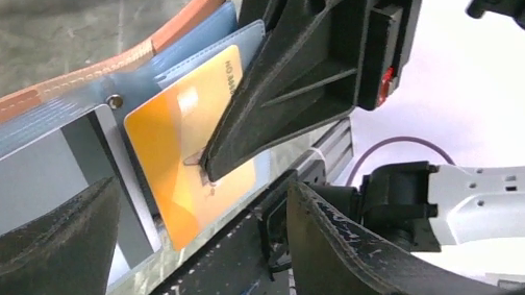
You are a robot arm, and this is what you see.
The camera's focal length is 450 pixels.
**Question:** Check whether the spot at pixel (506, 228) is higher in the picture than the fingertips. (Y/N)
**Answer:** N.

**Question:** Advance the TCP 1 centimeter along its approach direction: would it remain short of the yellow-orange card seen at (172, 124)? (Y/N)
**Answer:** Y

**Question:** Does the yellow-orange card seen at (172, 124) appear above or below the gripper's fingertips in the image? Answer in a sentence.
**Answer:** The yellow-orange card seen at (172, 124) appears above the gripper's fingertips in the image.

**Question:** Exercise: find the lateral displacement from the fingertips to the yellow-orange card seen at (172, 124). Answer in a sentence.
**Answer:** The TCP must translate sideways to align with the yellow-orange card seen at (172, 124), by 0.012 meters to the left.

